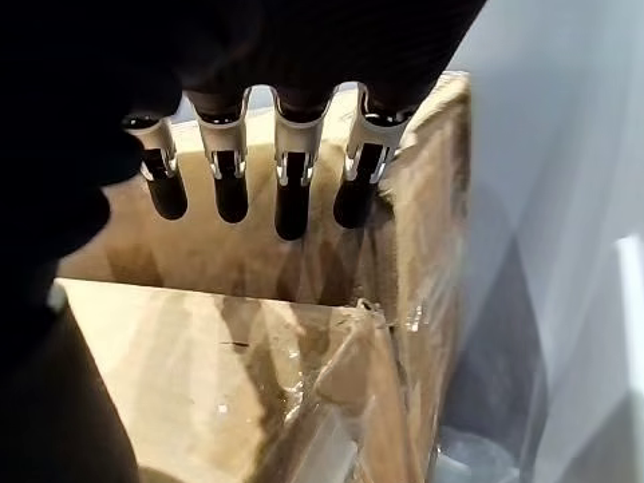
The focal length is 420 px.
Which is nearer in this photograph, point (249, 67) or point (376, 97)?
point (249, 67)

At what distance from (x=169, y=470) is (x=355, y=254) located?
0.337ft

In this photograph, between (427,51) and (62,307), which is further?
(427,51)

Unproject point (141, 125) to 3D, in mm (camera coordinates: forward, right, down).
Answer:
(127, -54, -35)

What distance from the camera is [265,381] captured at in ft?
0.41

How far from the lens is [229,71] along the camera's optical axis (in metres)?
0.08

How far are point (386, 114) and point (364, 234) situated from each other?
0.199ft

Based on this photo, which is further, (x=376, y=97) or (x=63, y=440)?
(x=376, y=97)

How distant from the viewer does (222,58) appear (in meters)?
0.07

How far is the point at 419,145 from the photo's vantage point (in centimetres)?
18.5

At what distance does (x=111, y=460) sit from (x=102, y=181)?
0.05 m

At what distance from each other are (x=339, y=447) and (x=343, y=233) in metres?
0.09

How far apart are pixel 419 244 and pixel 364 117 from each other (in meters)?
0.08

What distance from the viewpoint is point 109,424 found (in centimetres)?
6.8

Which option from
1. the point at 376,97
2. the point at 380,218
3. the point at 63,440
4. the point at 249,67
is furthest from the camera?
the point at 380,218

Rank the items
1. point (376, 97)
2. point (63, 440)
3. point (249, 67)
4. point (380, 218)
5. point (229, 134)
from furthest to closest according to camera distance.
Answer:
point (380, 218)
point (229, 134)
point (376, 97)
point (249, 67)
point (63, 440)

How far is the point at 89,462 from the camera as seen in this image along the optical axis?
0.203 feet

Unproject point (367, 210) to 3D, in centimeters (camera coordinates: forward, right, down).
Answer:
(15.6, 1.6, -1.1)

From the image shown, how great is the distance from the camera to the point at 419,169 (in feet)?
0.61

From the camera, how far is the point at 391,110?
112mm

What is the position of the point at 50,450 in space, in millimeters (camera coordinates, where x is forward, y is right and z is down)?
(56, -40, 30)

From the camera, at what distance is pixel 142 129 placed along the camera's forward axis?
0.13m
